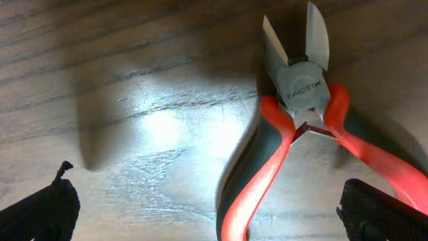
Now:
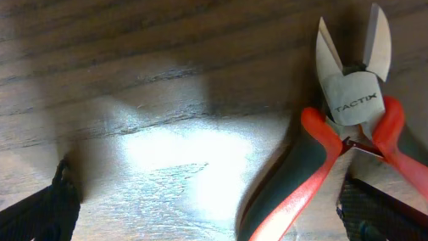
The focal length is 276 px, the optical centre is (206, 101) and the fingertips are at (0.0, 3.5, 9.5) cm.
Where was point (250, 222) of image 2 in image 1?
[224, 204]
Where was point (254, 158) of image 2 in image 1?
[225, 144]
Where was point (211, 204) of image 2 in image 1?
[191, 188]
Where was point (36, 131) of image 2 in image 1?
[32, 125]
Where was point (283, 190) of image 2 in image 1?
[248, 174]
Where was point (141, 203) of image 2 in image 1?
[128, 188]
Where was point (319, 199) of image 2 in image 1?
[288, 182]
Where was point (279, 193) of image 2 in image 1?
[245, 177]
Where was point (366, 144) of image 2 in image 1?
[322, 128]
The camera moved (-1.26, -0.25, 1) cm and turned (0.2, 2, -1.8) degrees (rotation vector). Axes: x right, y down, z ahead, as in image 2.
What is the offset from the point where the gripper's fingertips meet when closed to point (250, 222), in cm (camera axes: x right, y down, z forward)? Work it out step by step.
Same point in image 1: (224, 204)
Lens distortion: small
Corrected for the turn = (224, 204) rotated by (-0.2, -2, 1.8) degrees = (211, 205)
Disparity in x = 211 - 250 = -39 px
Pixels from centre = 211 - 206 = 5 px
Depth = (focal length · move right - pixels from centre · move ahead) / disparity = (276 · (-1.26) - 5 · 1) / (-39) = (-347.76 - 5) / (-39) = -352.76 / (-39) = 9.0 cm
Right of the camera = (x - centre x) · depth / focal length = (250 - 206) · 9.0 / 276 = 1.4 cm
Down from the camera = (y - centre y) · depth / focal length = (222 - 101) · 9.0 / 276 = 3.9 cm
From the fingertips = (right, down, depth) - fingertips = (1.4, 3.9, 9.0) - (0.0, 3.5, 9.5) = (1.4, 0.4, -0.5) cm
Would the fingertips close on that exact spot? yes
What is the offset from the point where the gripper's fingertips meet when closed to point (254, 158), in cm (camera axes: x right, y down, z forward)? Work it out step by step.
Same point in image 1: (225, 144)
Lens distortion: small
Corrected for the turn = (225, 144) rotated by (-0.2, -2, 1.8) degrees = (214, 145)
Disparity in x = 214 - 254 = -40 px
Pixels from centre = 214 - 206 = 8 px
Depth = (focal length · move right - pixels from centre · move ahead) / disparity = (276 · (-1.26) - 8 · 1) / (-40) = (-347.76 - 8) / (-40) = -355.76 / (-40) = 8.9 cm
Right of the camera = (x - centre x) · depth / focal length = (254 - 206) · 8.9 / 276 = 1.5 cm
Down from the camera = (y - centre y) · depth / focal length = (158 - 101) · 8.9 / 276 = 1.8 cm
From the fingertips = (right, down, depth) - fingertips = (1.5, 1.8, 8.9) - (0.0, 3.5, 9.5) = (1.5, -1.7, -0.6) cm
Would the fingertips close on that exact spot? maybe
